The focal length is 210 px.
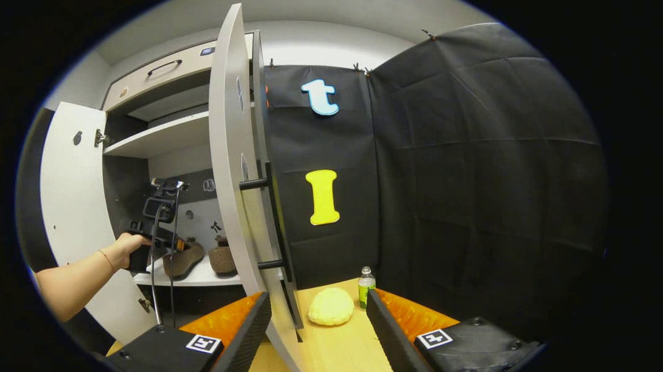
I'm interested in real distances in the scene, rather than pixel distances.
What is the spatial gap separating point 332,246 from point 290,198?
392 mm

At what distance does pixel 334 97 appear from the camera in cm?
109.1

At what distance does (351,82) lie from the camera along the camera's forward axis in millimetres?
1134

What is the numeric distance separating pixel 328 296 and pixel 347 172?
2.403 ft

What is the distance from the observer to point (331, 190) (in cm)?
108.5

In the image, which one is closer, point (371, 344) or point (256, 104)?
point (256, 104)

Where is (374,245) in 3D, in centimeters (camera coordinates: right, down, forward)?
(27.9, 41.7, 118.6)

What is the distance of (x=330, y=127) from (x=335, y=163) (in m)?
0.235

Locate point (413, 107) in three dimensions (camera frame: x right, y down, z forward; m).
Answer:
(0.407, -0.443, 0.862)

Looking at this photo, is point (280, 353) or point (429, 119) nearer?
point (280, 353)

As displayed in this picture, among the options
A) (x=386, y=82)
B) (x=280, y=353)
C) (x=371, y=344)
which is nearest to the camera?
(x=280, y=353)

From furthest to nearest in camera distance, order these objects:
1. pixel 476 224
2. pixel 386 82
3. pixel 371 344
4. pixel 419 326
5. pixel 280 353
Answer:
1. pixel 386 82
2. pixel 476 224
3. pixel 371 344
4. pixel 280 353
5. pixel 419 326

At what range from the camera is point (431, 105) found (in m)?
0.760

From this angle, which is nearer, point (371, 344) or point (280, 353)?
point (280, 353)

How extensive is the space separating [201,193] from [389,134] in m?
0.973

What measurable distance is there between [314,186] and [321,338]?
0.813 meters

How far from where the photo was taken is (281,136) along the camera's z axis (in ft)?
3.257

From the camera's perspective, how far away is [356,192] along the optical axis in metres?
1.134

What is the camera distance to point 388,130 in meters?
1.059

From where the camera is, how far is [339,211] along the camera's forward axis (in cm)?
110.1

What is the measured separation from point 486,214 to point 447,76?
0.652m

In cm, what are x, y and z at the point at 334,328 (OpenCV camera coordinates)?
(2.4, 58.3, 55.5)

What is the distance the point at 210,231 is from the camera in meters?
0.628
